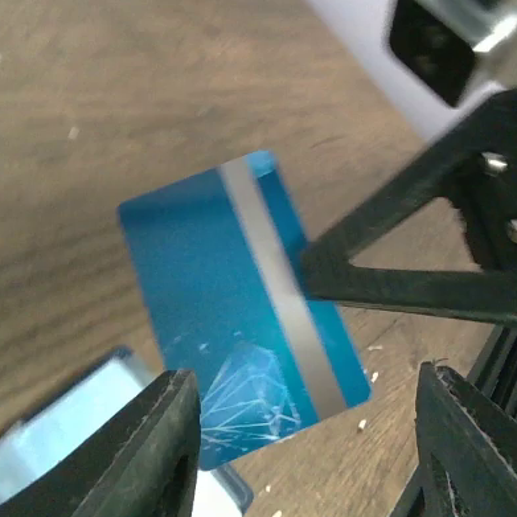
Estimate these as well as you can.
[INFO] the blue VIP card width across: 1.8 inches
[INFO] depth of the blue VIP card: 6.4 inches
[INFO] the blue VIP card span: 3.3 inches
